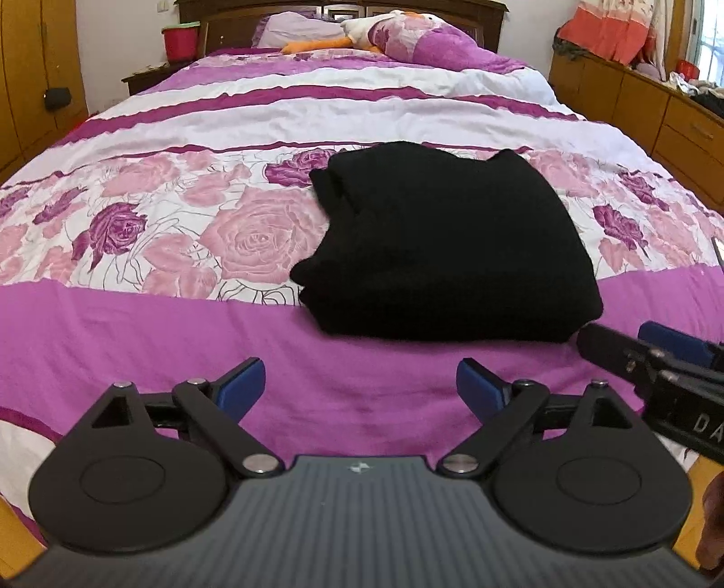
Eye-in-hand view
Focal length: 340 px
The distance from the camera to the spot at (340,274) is 19.0cm.
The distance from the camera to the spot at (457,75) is 73.2cm.
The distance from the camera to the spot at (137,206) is 28.8cm.
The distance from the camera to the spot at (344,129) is 45.1cm.
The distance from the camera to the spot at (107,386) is 16.2cm.
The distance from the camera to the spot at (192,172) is 35.1cm.
